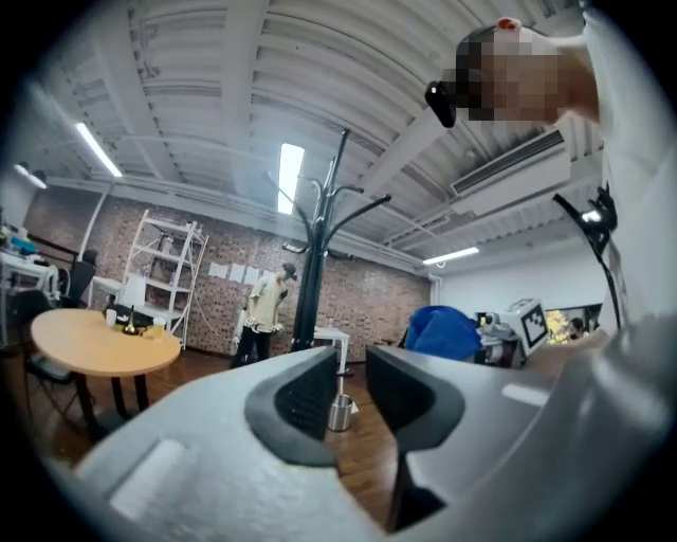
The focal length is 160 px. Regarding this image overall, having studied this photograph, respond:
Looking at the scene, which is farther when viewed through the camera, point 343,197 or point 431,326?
point 343,197

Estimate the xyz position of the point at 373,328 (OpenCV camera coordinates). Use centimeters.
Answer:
(65.2, 124.4, 322.5)

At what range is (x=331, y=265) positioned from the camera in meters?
3.081

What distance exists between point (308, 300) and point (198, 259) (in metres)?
2.778

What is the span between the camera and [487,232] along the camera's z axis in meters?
2.434

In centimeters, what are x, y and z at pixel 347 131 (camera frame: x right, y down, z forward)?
(1.2, -38.9, 36.4)

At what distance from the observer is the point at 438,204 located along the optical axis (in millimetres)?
2113

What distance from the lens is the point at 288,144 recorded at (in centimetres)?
100.6

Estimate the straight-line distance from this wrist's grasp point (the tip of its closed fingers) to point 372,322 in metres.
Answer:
3.362

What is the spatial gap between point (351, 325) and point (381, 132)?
3.034 m

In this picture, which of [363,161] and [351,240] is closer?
[363,161]

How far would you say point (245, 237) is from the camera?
2.461m

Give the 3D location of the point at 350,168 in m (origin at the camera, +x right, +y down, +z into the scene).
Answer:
(0.095, -1.289, 1.820)

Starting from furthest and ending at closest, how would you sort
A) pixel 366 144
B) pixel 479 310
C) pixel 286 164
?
pixel 479 310 → pixel 366 144 → pixel 286 164

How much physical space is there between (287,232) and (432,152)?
8.213 feet

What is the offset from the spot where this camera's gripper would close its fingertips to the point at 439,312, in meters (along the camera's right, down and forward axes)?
(0.126, 0.006, 0.089)

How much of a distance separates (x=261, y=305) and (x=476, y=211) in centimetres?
289.1

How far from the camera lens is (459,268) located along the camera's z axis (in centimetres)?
319.4

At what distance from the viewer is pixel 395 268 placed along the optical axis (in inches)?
149.77

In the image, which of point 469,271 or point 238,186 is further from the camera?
point 469,271

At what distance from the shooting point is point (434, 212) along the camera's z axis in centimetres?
214.7

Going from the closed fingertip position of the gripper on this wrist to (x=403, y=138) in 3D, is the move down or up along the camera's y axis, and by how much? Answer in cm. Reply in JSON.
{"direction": "up", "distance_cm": 132.4}

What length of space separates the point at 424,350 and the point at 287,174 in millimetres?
1651

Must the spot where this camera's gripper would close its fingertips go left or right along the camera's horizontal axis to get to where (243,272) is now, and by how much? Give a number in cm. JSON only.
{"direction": "left", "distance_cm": 162.9}

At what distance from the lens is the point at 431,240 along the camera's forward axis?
286.8cm

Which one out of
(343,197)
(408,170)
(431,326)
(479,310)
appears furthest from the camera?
(479,310)

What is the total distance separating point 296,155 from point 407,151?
3.272 feet
